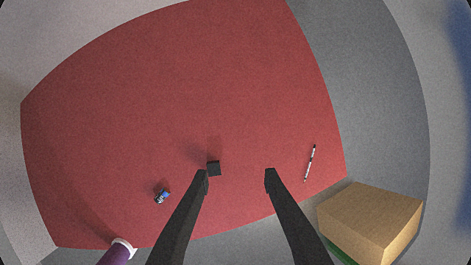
How far ahead of the fingertips, along the approach axis, is the pencil (millimeters)?
about 276 mm
I want to know how far the block is from the camera. Report lengths in millimeters.
about 408 mm
Distance and direction, both horizontal and vertical, from the gripper's aim to the battery (millimeters)?
201 mm to the left / 206 mm down
The distance from the gripper fingertips to point x=163, y=187 is what (millimeters)?
about 342 mm
What is the remaining forward travel for the fingers to reach the battery (millimeters)?
about 182 mm
In this picture, the pencil is left of the gripper or right?
right
For alignment with the block, what lateral step should the arm take (millimeters)?
53 mm to the left
